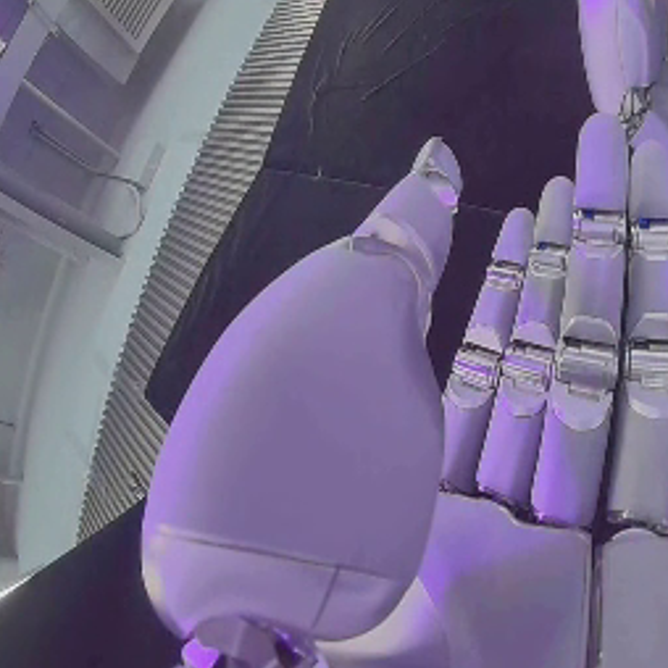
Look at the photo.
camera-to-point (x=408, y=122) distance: 86 cm
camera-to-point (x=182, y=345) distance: 117 cm
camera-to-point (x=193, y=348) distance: 114 cm
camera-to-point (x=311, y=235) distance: 97 cm
